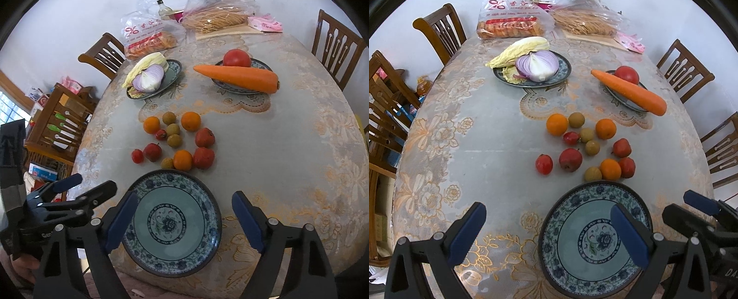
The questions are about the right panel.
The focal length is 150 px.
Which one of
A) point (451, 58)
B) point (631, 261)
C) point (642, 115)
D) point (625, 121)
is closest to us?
point (631, 261)

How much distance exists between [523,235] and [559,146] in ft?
0.47

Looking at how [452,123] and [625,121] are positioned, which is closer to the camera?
[452,123]

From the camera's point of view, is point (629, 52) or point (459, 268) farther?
point (629, 52)

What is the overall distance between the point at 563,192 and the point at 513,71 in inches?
10.67

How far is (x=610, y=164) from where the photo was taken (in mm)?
206

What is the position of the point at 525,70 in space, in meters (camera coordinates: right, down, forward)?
(-0.051, -0.150, 0.253)

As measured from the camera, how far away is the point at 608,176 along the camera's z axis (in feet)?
0.67

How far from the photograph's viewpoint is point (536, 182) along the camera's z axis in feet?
0.69

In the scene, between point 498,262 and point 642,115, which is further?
point 642,115

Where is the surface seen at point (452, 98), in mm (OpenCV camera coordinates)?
(-215, -115, 260)

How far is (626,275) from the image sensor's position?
0.14m

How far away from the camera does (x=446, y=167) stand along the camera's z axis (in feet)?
0.65

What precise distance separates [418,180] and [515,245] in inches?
7.79

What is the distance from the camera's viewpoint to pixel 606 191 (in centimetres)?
20.3

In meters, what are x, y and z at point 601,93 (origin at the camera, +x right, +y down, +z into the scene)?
(0.108, -0.128, 0.315)

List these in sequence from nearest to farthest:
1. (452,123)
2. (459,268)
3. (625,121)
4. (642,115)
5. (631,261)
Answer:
1. (459,268)
2. (631,261)
3. (452,123)
4. (625,121)
5. (642,115)

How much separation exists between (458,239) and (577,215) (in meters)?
0.16

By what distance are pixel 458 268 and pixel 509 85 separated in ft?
1.14

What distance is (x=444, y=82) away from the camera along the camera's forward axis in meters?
0.28

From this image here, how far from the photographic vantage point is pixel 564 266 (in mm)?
153

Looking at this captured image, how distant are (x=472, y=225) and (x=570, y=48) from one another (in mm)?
516

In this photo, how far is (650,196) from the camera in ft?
0.72
